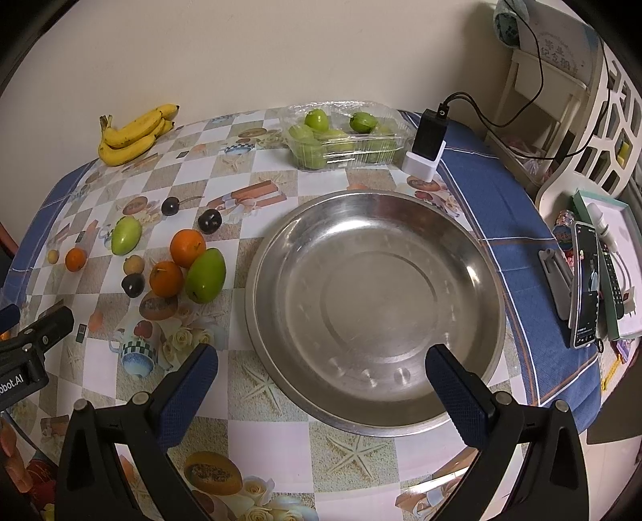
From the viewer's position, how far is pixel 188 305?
0.219 m

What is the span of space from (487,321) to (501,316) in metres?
0.016

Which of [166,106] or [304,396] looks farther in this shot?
[166,106]

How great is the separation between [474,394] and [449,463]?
14.8cm

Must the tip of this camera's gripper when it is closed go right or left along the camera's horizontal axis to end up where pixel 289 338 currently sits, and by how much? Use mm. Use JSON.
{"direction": "left", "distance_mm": 26}

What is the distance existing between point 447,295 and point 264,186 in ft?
0.845

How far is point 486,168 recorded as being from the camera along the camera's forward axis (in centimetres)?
35.6

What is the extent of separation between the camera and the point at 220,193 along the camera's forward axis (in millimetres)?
299

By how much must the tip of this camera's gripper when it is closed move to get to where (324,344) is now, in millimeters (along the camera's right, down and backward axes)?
(3, 21, -73)

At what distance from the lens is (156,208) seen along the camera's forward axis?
292mm

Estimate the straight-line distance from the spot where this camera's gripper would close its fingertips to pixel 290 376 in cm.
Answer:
5.6

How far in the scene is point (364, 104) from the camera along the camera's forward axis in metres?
0.352

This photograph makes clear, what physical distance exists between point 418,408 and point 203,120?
25.35 inches

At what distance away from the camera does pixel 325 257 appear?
246 mm

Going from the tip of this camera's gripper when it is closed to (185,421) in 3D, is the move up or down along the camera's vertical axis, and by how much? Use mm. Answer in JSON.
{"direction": "down", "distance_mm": 17}

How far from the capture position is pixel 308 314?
8.50 inches

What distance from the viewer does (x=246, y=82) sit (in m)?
0.389

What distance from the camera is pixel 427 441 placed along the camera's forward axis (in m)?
0.152

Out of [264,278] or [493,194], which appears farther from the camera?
[493,194]

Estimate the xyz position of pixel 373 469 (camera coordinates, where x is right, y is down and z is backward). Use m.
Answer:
(0.041, 0.149, -0.143)

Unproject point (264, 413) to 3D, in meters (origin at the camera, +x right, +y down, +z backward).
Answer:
(-0.044, 0.110, -0.171)

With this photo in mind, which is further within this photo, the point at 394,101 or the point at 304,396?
the point at 394,101

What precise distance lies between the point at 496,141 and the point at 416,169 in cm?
37.4

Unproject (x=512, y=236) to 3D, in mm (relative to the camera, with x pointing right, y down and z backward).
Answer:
(275, -56, -270)

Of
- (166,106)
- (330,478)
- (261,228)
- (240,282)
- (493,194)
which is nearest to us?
(330,478)

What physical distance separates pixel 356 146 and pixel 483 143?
0.376 m

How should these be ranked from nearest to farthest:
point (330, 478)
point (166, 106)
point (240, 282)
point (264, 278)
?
point (330, 478), point (264, 278), point (240, 282), point (166, 106)
